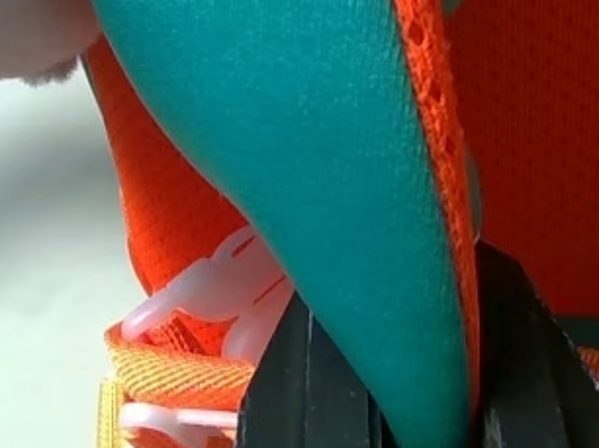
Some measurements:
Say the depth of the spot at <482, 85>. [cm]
Around 13.2 centimetres.
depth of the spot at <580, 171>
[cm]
Around 13.0 centimetres.
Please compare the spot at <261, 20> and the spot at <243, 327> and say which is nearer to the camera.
The spot at <261, 20>.
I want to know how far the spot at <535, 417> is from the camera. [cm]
Around 8.0 centimetres.
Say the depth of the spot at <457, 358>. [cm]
Around 7.8 centimetres.
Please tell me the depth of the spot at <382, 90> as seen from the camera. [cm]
Around 6.5 centimetres.
